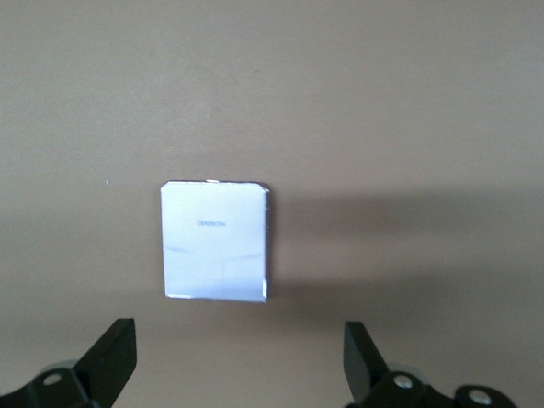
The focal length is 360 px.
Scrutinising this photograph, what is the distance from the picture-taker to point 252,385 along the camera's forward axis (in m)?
0.276

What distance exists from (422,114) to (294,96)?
0.087 m

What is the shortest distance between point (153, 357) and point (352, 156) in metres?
0.216

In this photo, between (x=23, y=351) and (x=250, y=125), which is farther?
(x=23, y=351)

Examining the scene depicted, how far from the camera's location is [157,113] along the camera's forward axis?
250 mm

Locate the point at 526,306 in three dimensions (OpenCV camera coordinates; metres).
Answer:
(0.181, 0.073, 0.254)

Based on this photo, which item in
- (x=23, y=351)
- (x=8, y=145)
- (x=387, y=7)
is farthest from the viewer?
(x=23, y=351)

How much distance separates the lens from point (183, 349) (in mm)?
275

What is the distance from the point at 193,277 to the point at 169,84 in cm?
13.7

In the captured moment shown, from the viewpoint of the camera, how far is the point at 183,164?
0.834ft

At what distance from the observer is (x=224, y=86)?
0.246 m

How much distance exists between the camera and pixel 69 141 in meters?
0.257

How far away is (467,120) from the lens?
23.9 centimetres

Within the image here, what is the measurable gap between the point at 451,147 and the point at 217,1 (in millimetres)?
188

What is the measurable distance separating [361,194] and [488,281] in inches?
4.34

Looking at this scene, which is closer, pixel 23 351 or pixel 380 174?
pixel 380 174

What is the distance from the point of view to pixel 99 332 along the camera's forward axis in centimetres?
27.7

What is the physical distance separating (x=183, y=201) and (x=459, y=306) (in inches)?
8.31

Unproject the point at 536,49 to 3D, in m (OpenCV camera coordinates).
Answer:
(0.171, -0.101, 0.230)

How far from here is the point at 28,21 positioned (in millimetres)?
248

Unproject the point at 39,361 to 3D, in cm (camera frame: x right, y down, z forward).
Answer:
(-18.8, 12.8, 28.3)

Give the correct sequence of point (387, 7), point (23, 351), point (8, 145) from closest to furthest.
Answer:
point (387, 7) < point (8, 145) < point (23, 351)
